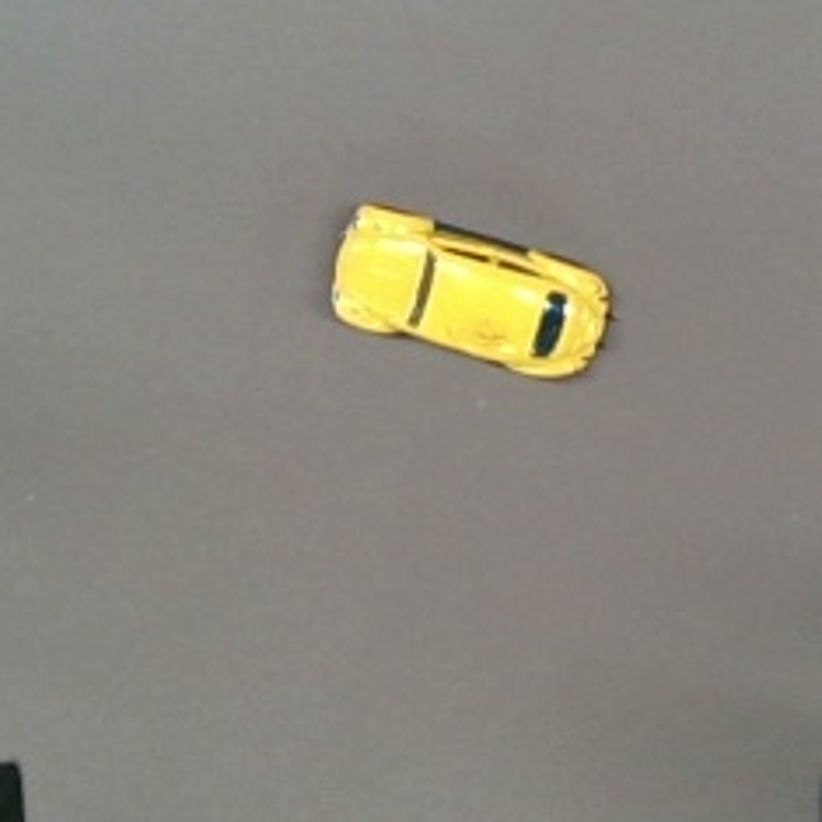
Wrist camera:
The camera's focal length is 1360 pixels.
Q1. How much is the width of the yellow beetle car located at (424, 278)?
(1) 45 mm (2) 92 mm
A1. (1) 45 mm

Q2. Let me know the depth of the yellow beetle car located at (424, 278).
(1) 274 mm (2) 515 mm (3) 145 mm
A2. (2) 515 mm

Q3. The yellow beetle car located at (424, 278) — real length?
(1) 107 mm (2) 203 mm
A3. (1) 107 mm

